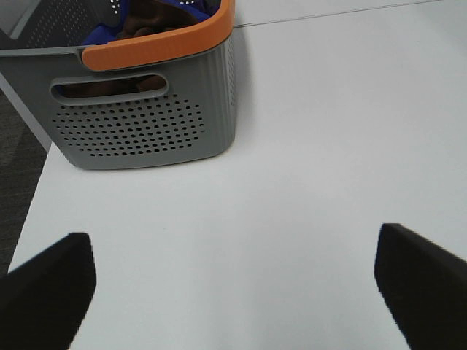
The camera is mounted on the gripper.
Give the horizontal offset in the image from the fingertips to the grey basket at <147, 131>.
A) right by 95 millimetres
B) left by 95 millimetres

B) left by 95 millimetres

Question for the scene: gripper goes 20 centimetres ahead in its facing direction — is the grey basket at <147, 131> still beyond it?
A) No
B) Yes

B) Yes

